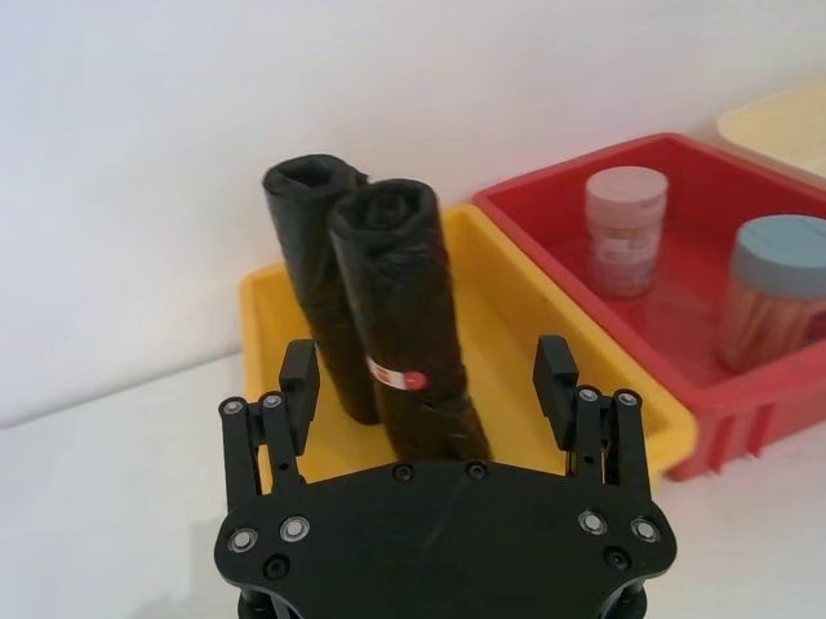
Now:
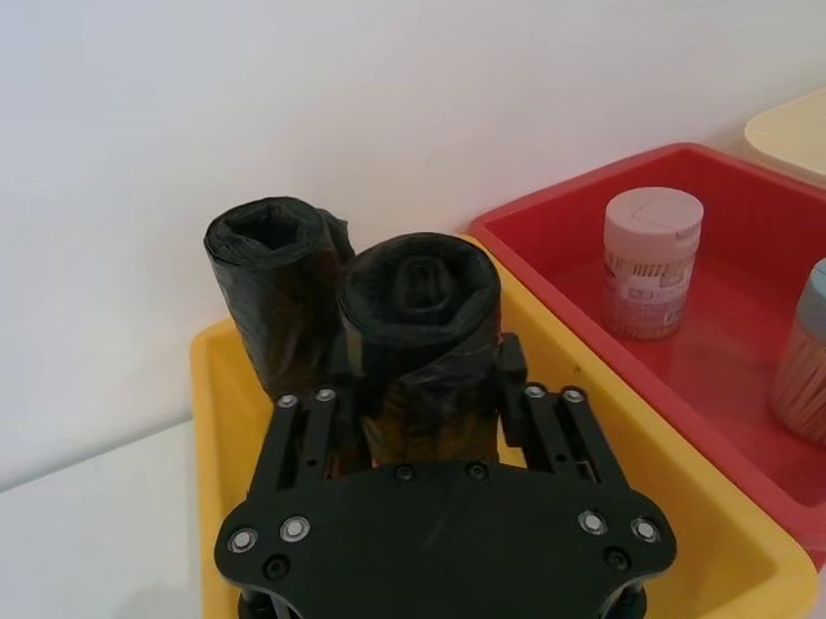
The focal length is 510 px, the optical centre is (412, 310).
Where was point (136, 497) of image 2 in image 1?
[192, 407]
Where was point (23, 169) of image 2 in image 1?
[128, 135]
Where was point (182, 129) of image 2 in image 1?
[244, 107]
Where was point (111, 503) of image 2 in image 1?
[172, 411]
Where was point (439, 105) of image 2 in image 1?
[449, 94]
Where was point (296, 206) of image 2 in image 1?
[330, 161]
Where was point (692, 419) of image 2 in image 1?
[627, 333]
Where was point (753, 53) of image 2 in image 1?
[730, 55]
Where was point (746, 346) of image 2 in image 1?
[707, 305]
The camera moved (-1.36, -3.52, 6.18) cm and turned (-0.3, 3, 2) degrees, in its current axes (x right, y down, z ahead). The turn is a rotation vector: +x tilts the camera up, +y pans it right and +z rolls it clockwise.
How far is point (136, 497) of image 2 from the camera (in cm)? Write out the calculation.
In image 1: (192, 407)
Lens distortion: small
Corrected for the turn = (192, 407) rotated by (0.3, -3, -2) degrees = (163, 415)
Parallax in y = 415 − 497 = -82 px
Pixels from centre = 415 − 310 = 105 px
Depth = (focal length × move down − pixels from centre × move ahead) ÷ parallax = (510 × (-3.52) − 105 × 6.18) ÷ (-82) = (-1795.2 − 648.9) ÷ (-82) = -2444.1 ÷ (-82) = 29.8 cm
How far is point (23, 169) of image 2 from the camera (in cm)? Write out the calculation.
In image 1: (128, 135)
Lens distortion: small
Corrected for the turn = (128, 135) rotated by (0.3, -3, -2) degrees = (85, 137)
Parallax in x = 85 − 23 = 62 px
Pixels from centre = 85 − 412 = -327 px
Depth = (focal length × move right − pixels from centre × move ahead) ÷ parallax = (510 × (-1.36) − (-327) × 6.18) ÷ 62 = (-693.6 − (-2020.86)) ÷ 62 = 1327.26 ÷ 62 = 21.4 cm
